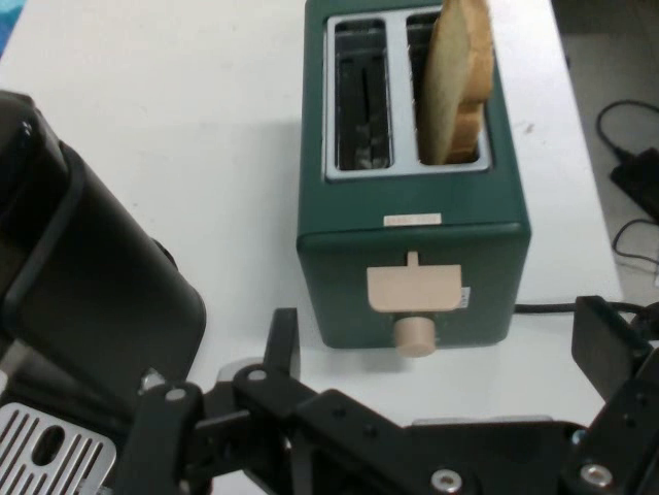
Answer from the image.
Looking through the camera, pixel (592,274) is about 45.8 centimetres away.
Between pixel (272,142) and pixel (542,42), the distance is 27.5 centimetres.
The depth of pixel (33,117) is 30.6 centimetres.
The camera's distance to pixel (331,171) comes out to 34.3 centimetres.
